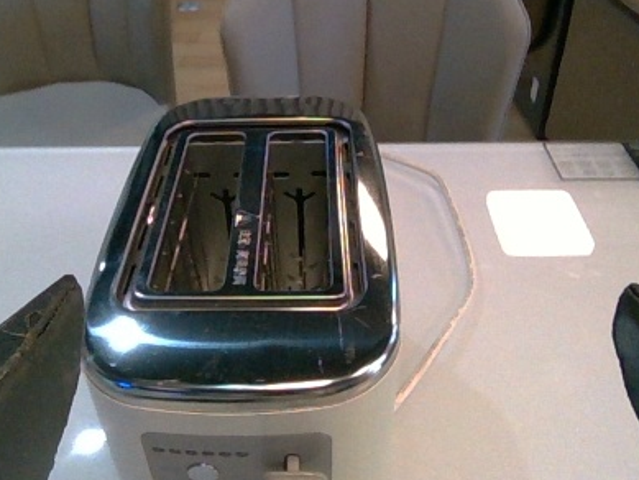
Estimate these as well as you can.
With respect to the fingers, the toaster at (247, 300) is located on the left.
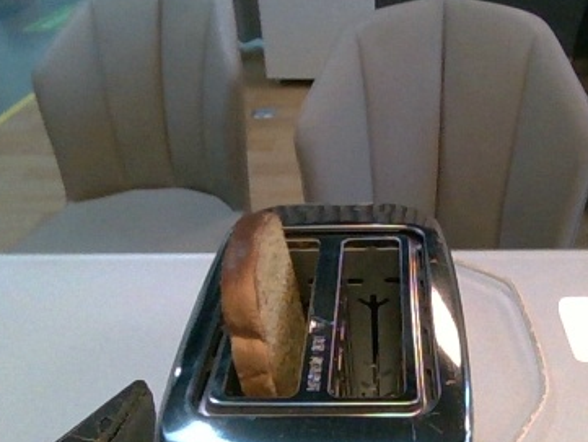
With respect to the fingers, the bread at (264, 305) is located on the left.
